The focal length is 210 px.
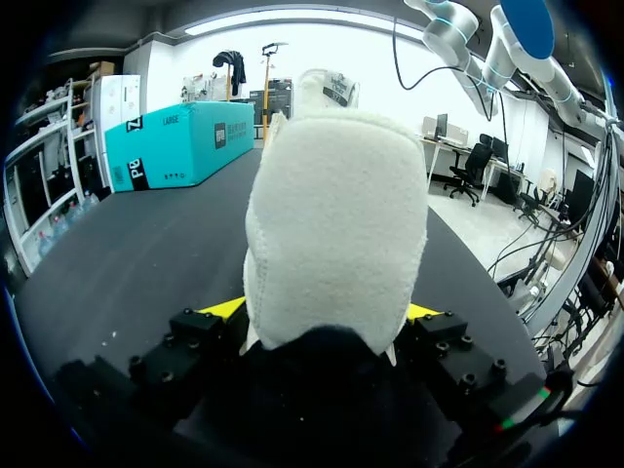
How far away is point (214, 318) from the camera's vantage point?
70mm

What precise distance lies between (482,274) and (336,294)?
0.697ft

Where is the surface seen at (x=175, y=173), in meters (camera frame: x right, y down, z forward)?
(-0.263, -0.105, 0.306)

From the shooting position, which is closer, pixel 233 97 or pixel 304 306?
pixel 304 306

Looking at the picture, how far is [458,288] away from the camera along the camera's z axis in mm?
152

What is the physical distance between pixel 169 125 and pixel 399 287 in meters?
0.399

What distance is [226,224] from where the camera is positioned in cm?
22.1

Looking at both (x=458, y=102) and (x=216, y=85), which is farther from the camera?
(x=458, y=102)

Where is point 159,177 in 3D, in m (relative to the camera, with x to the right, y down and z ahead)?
(-0.308, -0.101, 0.307)

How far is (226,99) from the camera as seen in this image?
2080 millimetres

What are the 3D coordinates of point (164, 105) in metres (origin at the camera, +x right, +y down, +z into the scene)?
(-2.479, -2.012, 2.184)

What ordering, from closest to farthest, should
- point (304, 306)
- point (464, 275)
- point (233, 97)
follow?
point (304, 306)
point (464, 275)
point (233, 97)

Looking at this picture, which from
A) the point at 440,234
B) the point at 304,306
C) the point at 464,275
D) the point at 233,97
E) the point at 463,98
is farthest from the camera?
the point at 463,98

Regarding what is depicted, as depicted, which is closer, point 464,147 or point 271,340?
point 271,340

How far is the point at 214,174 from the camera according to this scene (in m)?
0.392

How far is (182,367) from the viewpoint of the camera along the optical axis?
0.138 feet

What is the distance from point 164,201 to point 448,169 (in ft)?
12.420

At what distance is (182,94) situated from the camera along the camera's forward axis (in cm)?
226.6

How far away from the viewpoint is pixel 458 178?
281.8 cm

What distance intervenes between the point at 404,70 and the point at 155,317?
3575 mm

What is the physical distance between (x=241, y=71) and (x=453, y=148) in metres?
3.107

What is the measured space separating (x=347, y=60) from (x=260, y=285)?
3.265 metres

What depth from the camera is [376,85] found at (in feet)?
7.845
